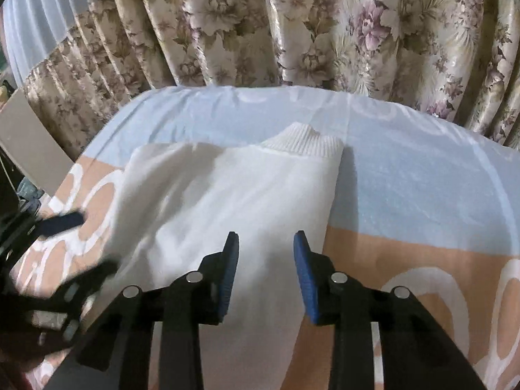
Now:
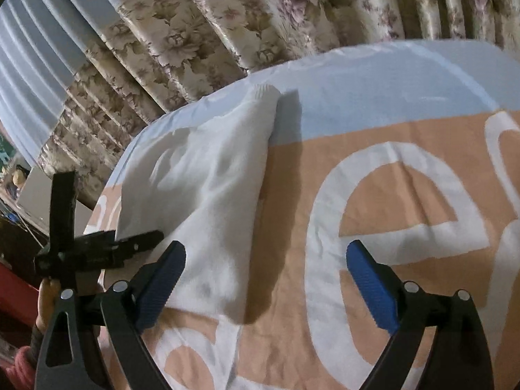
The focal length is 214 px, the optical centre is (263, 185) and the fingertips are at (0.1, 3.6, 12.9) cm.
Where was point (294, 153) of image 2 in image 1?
[349, 246]
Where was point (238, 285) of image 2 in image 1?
out of view
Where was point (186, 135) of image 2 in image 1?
[213, 157]
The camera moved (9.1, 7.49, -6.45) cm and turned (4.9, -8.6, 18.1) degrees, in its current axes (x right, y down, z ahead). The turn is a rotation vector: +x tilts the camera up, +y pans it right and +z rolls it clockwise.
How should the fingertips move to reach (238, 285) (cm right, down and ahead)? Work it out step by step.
Same point in image 1: out of view, so can't triangulate
Estimated depth: about 15.1 cm
Right of the camera: about -1.9 cm
Down from the camera: about 7.7 cm
From the fingertips = (right, down, depth) - fingertips = (-1.9, 7.7, 15.1) - (0.1, 3.6, 12.9) = (-2.0, 4.1, 2.2) cm
Between the fingers? no
